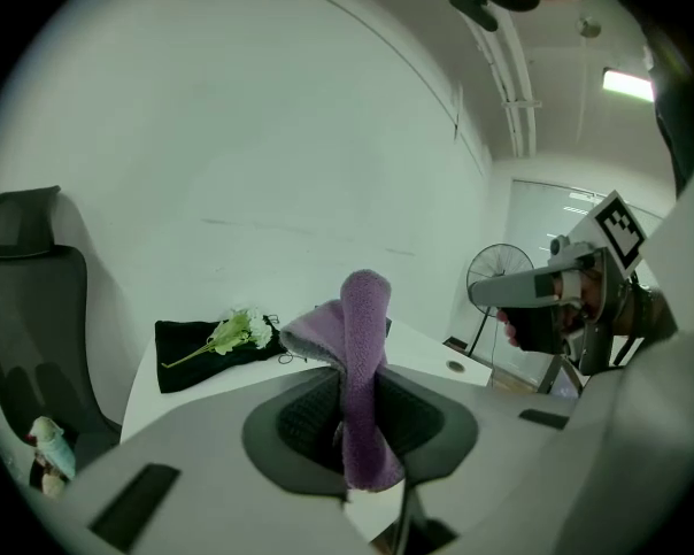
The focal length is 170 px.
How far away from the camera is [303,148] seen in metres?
0.478

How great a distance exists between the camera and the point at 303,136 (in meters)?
0.463

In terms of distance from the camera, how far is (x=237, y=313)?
43.0cm

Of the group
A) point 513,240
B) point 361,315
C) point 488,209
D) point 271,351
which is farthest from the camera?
point 488,209

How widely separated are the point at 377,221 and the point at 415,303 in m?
0.708

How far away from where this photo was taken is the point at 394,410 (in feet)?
0.242

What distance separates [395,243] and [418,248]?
240 mm

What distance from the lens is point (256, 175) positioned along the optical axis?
42.7 cm

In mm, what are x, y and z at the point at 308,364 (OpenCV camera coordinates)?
(-99, 221, 405)

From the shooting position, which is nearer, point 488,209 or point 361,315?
point 361,315

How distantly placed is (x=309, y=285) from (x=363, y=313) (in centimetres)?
55.3

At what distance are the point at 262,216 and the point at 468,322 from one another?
2.480 m

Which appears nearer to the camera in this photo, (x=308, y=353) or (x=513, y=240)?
(x=308, y=353)

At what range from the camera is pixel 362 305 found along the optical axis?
0.104 meters

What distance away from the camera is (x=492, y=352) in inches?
67.15

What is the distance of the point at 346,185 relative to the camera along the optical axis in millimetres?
610

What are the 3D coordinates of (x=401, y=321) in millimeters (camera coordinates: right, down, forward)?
(368, 296, 1117)

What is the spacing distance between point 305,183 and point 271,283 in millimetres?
344

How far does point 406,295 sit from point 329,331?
40.96 inches

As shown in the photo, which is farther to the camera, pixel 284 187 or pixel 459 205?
pixel 459 205

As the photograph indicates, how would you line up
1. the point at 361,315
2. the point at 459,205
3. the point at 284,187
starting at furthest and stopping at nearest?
the point at 459,205 → the point at 284,187 → the point at 361,315

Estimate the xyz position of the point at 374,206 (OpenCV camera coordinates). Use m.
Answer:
(0.115, -0.310, 0.716)

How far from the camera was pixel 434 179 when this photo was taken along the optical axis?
0.936 meters
